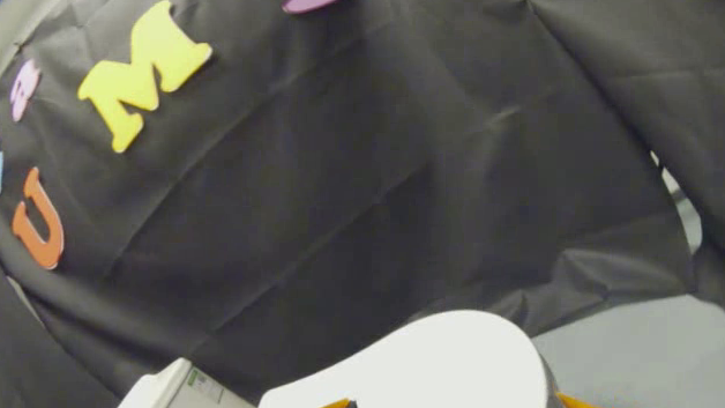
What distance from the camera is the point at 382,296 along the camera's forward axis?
1.021 meters

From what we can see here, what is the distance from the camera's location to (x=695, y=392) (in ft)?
1.275

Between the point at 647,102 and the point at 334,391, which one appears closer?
the point at 334,391

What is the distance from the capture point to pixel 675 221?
715 mm

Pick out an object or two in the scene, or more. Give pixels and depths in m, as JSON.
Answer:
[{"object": "pale floor", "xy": [723, 379], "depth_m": 0.360}]

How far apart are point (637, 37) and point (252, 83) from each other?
0.828 m

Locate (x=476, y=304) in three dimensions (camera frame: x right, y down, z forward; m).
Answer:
(0.324, 0.333, 1.005)

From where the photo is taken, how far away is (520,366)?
266 mm

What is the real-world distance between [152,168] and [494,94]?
35.89 inches

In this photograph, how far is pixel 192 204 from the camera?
3.108ft

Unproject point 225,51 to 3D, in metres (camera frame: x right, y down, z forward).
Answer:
(-0.373, -0.450, 0.825)

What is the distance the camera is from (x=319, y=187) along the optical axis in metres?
0.936

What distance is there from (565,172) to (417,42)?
1.684 ft

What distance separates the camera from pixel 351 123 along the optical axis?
0.887 m

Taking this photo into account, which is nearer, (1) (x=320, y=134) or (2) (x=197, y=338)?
(1) (x=320, y=134)

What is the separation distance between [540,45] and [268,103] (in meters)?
0.650

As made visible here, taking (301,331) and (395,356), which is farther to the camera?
(301,331)

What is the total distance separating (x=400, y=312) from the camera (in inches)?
40.78
